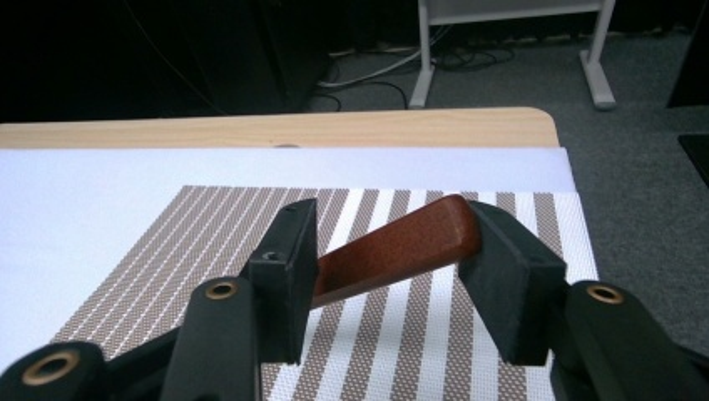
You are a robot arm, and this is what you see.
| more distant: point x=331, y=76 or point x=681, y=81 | point x=331, y=76 |
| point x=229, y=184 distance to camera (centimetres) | 29.9 |
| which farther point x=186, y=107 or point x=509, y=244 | point x=186, y=107 |
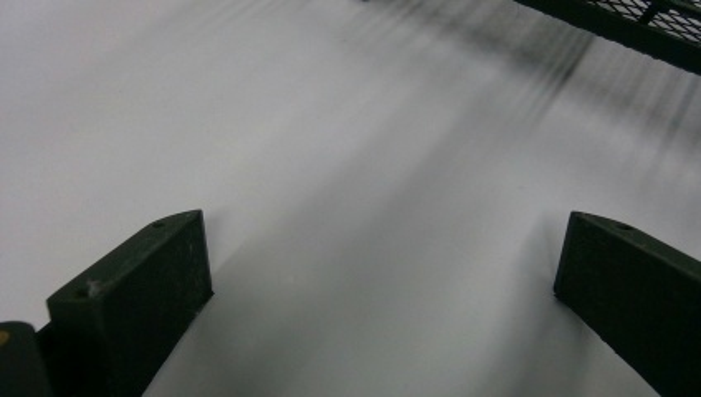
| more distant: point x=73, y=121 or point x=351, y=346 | point x=73, y=121 |
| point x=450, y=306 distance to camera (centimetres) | 11.9 |
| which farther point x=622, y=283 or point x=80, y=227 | point x=80, y=227 |
